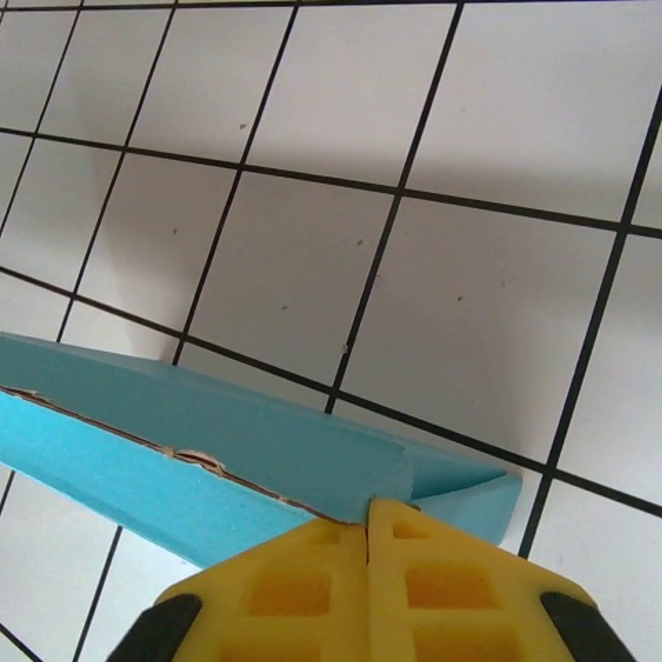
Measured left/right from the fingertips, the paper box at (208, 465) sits 3 cm to the left.
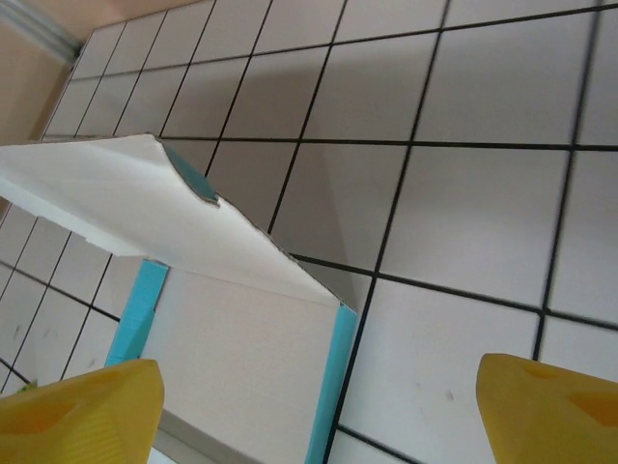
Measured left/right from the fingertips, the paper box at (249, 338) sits 5 cm to the left.
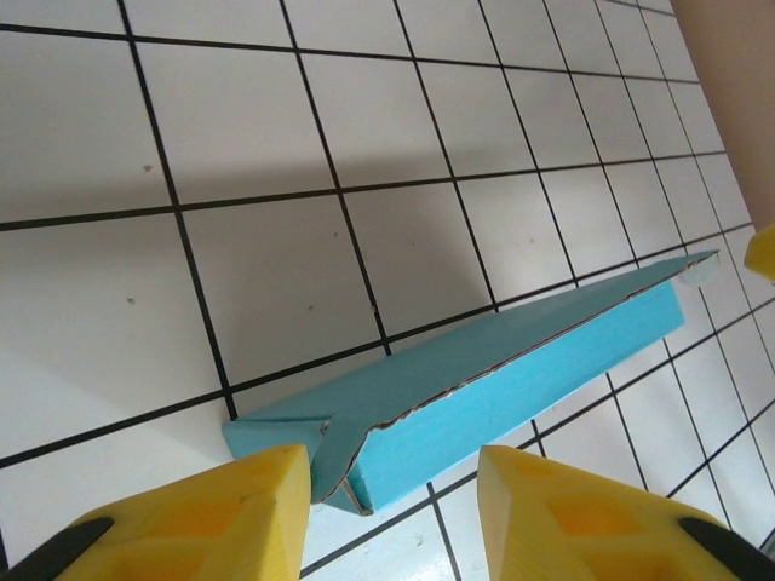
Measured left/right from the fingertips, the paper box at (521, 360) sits 5 cm to the right.
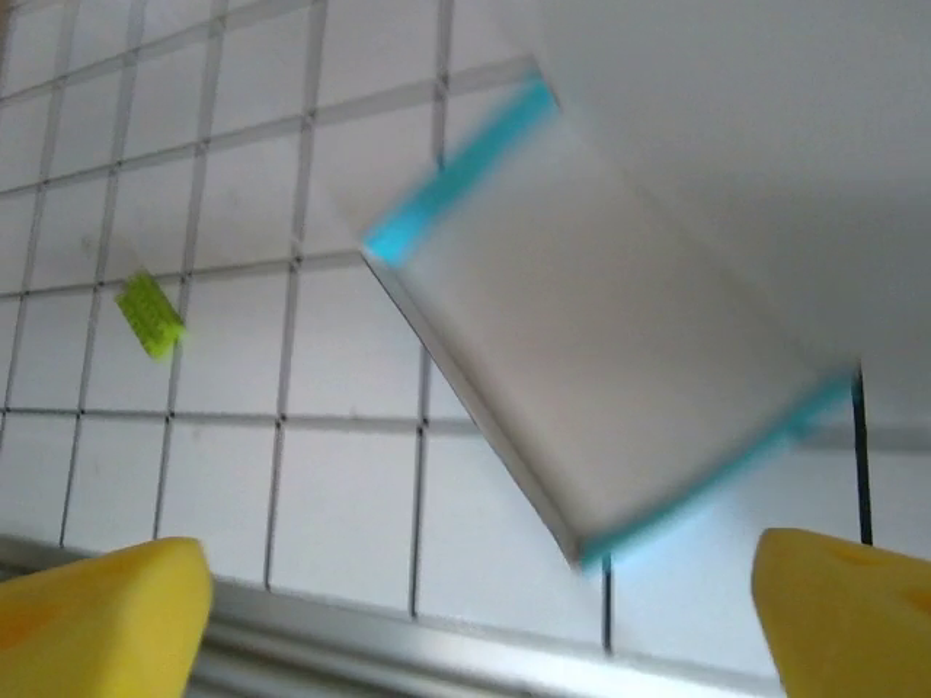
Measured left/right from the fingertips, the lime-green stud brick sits 23 cm to the left.
